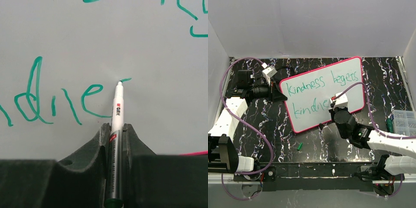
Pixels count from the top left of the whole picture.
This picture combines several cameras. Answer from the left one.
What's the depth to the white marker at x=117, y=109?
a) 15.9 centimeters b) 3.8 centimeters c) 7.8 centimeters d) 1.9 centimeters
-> a
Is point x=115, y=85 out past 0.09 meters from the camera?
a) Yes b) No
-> a
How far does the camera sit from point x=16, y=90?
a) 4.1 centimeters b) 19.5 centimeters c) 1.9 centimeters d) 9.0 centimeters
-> b
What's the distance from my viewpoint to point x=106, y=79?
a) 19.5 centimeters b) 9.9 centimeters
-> a
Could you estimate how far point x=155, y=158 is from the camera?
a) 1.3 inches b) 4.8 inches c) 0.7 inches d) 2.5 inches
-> a
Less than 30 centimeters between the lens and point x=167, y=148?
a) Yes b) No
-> a
